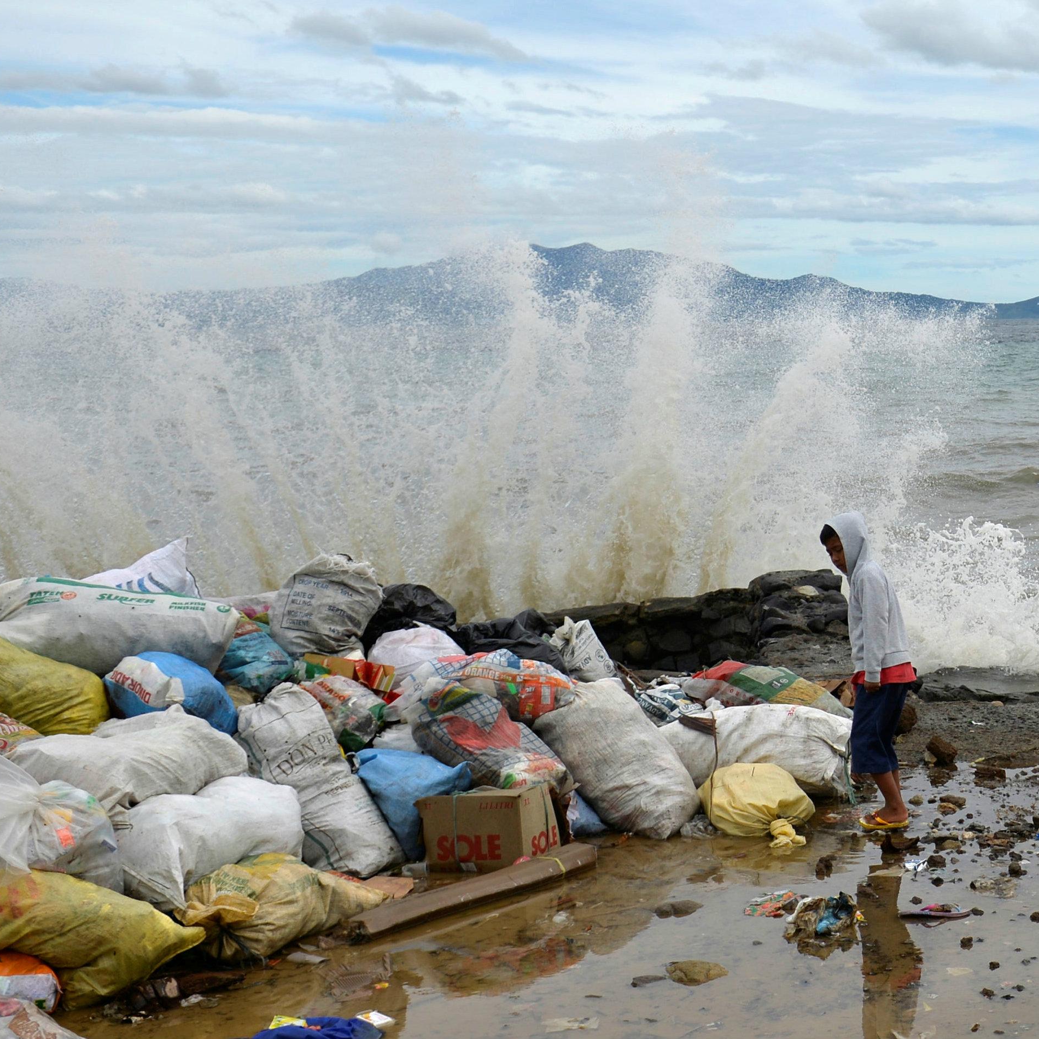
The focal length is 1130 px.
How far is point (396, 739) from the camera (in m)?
4.938
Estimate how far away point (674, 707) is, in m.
5.762
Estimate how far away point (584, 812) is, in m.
4.793
